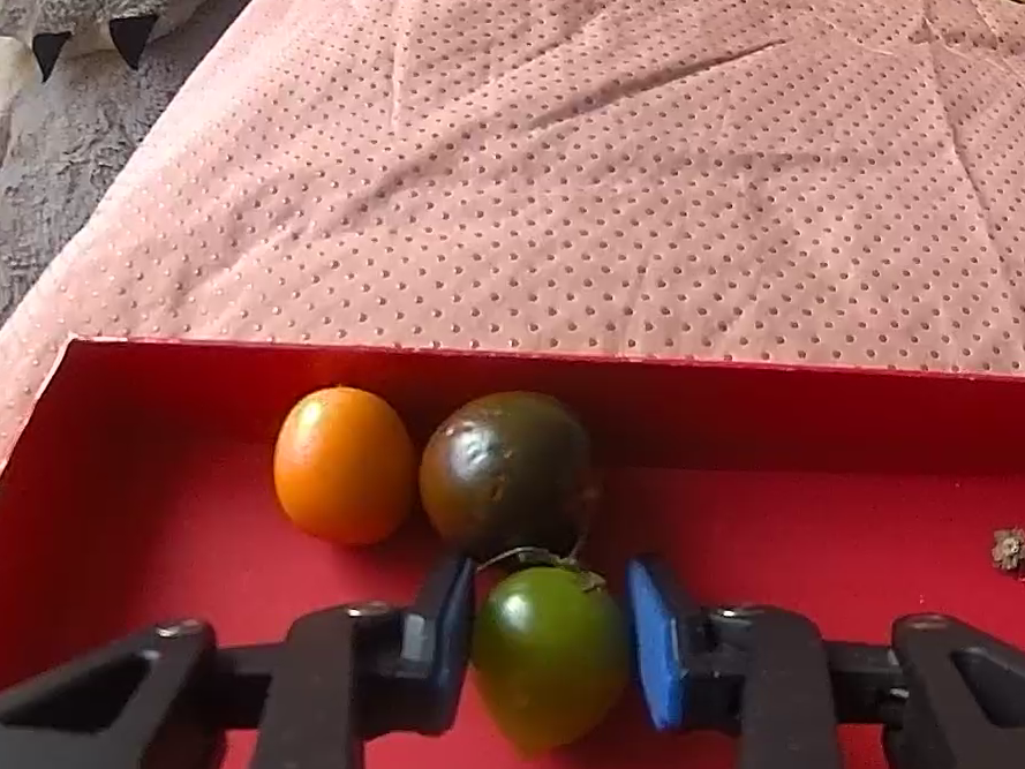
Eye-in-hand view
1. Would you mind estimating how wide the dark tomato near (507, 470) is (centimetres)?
roughly 3.4 centimetres
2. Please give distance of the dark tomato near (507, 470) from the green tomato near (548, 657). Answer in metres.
roughly 0.038 metres
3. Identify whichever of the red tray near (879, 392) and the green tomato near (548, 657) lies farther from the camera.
the red tray
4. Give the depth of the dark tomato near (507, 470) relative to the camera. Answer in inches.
roughly 6.2 inches
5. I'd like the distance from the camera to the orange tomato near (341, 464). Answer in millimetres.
roughly 165 millimetres
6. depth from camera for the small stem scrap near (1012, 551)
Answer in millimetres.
roughly 173 millimetres
